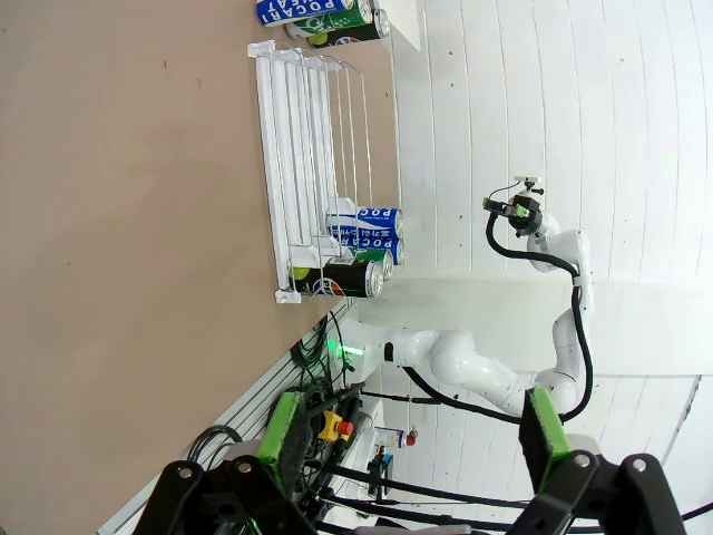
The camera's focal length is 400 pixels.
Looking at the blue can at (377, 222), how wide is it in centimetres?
5cm
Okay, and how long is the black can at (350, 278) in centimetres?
14cm
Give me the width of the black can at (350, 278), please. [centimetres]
5cm
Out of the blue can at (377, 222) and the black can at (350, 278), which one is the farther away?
the blue can
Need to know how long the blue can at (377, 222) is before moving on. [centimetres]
13cm
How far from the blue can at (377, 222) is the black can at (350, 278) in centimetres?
17cm
